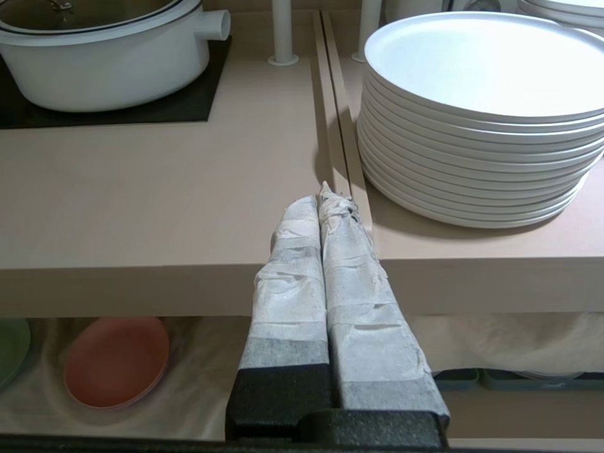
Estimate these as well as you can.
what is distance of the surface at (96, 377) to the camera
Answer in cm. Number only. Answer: 72.1
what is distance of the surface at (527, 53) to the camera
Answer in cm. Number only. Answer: 40.0
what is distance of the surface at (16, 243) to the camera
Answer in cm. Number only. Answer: 39.5
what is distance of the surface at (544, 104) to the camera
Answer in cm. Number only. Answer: 32.6
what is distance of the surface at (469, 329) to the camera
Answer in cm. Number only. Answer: 63.8
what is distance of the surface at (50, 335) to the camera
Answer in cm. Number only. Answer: 78.3
